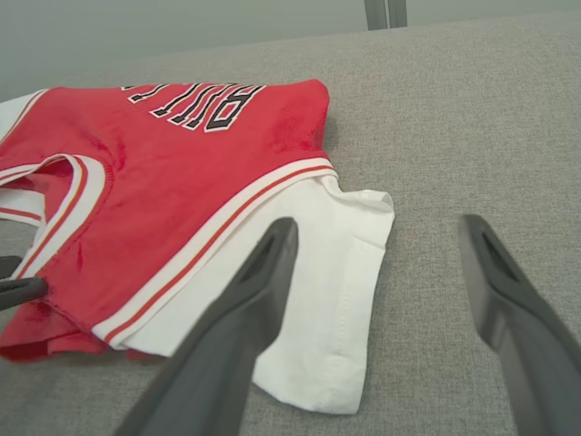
Prompt: Which has the lower depth value, the garment near x=166, y=172 or the spot at pixel x=274, y=372?
Response: The spot at pixel x=274, y=372

Prompt: Depth reading at the spot at pixel x=450, y=193?
Response: 9.4 inches

Prompt: please estimate depth for the spot at pixel x=33, y=135
Response: 14.4 inches

Prompt: In this image, is the spot at pixel x=418, y=285 over 20 inches away from the camera? Return a boolean.
Response: False

